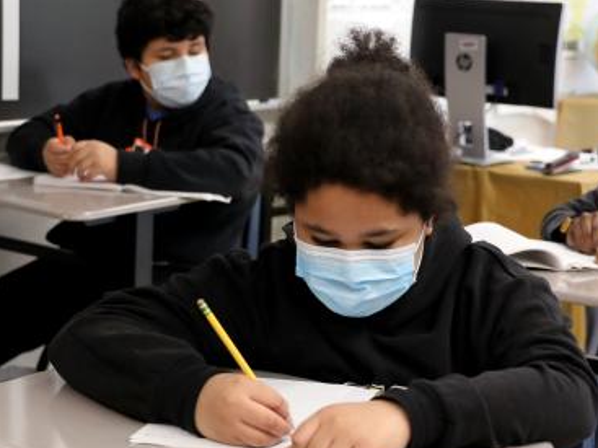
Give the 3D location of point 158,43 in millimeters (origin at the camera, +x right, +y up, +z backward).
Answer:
(-308, 396, -3336)

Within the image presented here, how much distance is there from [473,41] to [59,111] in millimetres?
1347

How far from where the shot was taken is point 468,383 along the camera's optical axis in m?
1.46

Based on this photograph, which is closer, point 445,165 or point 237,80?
point 445,165

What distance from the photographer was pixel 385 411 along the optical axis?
1.41 metres

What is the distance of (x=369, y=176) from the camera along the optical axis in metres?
1.59

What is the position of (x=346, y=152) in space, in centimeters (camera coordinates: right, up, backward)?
(5, 7, -159)

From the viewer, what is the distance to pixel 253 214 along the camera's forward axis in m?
3.45

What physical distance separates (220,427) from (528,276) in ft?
1.47

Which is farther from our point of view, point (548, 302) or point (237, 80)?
point (237, 80)

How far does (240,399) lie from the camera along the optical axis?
1.45 metres

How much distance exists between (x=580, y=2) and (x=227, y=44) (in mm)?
2138

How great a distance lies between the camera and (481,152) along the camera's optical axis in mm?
4219

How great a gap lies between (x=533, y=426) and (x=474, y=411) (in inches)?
3.1

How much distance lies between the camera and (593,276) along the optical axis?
239cm

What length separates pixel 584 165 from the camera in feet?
14.0

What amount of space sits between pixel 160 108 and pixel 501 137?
1.31 meters

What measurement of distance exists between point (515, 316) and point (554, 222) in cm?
109

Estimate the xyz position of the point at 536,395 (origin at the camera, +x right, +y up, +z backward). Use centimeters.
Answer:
(24, -17, -149)

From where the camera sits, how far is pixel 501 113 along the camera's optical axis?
18.0 ft
